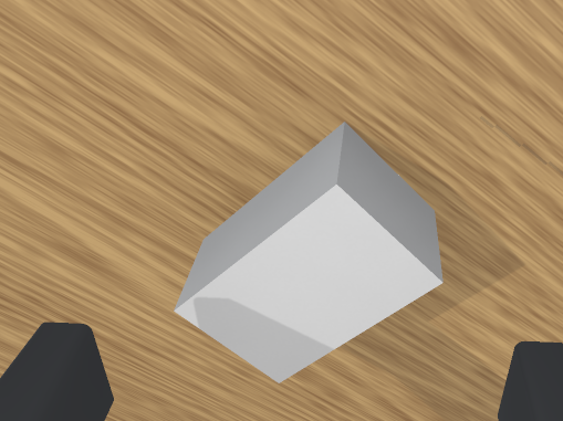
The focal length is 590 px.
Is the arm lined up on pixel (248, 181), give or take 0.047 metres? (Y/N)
Y

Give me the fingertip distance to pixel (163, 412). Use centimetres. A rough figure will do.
11 centimetres

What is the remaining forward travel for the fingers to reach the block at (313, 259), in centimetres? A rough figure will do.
2 centimetres

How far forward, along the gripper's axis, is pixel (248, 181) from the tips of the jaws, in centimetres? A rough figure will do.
5 centimetres

